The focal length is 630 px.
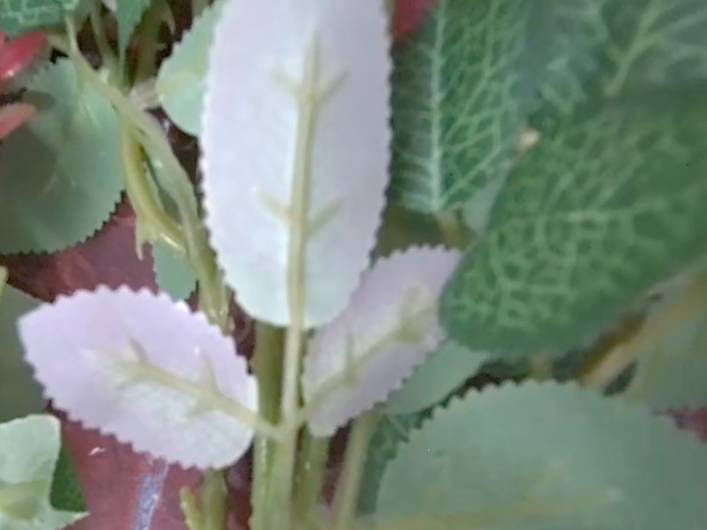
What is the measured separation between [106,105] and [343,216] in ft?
0.20

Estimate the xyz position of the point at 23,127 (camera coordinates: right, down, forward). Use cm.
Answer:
(-6.5, -2.5, 12.1)

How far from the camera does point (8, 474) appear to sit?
0.09 m

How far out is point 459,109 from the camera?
0.08 metres

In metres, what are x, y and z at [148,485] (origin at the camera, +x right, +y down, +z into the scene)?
(-0.041, 0.041, 0.118)

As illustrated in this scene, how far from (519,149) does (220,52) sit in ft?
0.12

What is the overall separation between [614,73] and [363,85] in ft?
0.08

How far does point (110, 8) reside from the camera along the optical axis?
0.12 m

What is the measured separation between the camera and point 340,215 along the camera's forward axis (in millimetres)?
75

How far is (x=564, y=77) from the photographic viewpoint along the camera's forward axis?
7.7 cm

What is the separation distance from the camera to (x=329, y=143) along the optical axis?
0.07 m

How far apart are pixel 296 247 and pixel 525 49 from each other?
3.3 centimetres

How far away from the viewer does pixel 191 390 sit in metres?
0.07

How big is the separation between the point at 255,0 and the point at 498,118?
3.1cm

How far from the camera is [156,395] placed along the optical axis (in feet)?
0.23

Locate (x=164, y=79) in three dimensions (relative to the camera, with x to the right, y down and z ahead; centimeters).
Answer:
(-3.2, -2.8, 10.5)

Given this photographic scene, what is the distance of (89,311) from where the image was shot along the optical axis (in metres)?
0.07
